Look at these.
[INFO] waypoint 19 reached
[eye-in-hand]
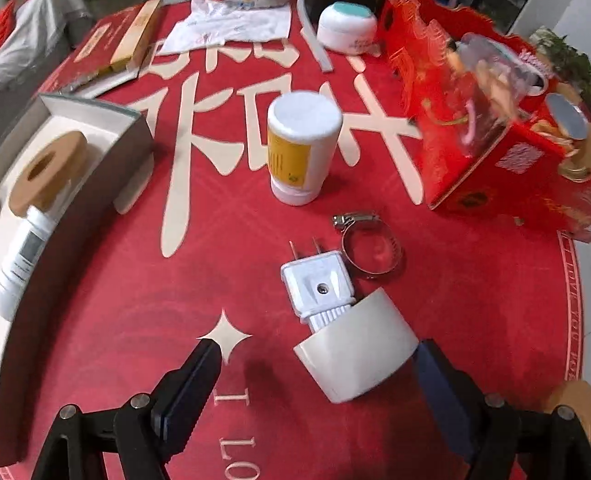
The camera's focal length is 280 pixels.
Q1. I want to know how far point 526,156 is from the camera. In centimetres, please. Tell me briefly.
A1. Its depth is about 10.8 cm.

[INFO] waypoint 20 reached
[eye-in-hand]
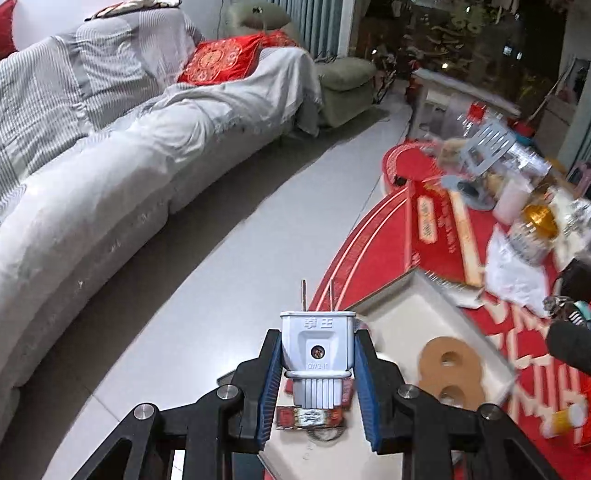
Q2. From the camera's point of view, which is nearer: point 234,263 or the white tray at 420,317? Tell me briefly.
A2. The nearer one is the white tray at 420,317.

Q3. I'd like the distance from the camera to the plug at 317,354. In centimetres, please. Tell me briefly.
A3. 10.6 cm from the camera.

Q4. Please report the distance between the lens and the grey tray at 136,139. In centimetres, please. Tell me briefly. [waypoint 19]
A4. Depth: 16.1 cm.

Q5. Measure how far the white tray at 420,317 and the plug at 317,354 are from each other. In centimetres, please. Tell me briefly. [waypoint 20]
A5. Approximately 27.8 cm.

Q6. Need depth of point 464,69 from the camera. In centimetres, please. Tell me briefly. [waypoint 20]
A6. Depth: 275.2 cm.

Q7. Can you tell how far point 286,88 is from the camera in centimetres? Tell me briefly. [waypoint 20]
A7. 119.2 cm, roughly.

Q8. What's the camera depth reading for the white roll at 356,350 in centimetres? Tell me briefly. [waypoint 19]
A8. Somewhere near 9.5 cm.

